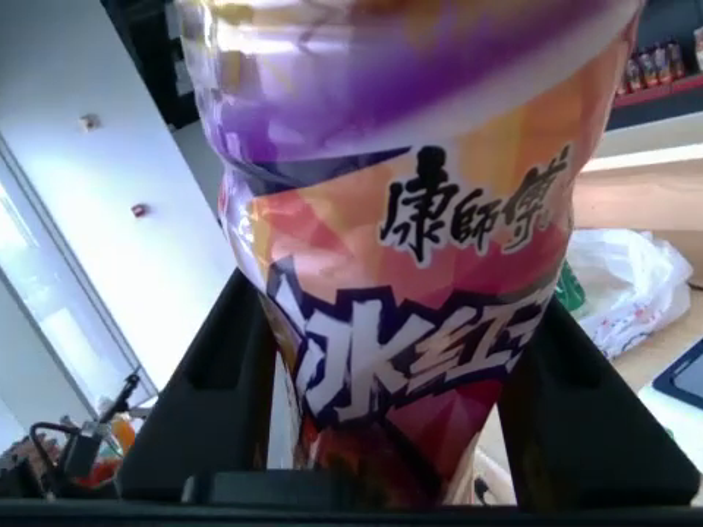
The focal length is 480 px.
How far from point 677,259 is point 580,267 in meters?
0.135

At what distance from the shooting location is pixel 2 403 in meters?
2.634

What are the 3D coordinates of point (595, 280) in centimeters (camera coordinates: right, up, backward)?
(32.4, -2.3, -63.7)

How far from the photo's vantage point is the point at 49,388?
2805mm

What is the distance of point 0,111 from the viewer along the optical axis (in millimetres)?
3722

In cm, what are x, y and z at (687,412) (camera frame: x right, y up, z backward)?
(22.5, -9.9, -32.0)

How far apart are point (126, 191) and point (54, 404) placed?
1.857 metres

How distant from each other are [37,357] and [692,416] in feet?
10.701

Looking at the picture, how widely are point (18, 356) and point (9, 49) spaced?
252.1cm

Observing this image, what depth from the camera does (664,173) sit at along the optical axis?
69.8 cm

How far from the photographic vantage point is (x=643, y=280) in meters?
0.528

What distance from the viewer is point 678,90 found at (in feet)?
6.549

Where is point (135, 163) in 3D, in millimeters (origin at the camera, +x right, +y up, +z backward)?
(-1805, 838, -3947)

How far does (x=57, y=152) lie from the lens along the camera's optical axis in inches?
150.36

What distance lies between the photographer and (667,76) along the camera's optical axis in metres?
2.034

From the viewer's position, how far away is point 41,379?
2.789 meters
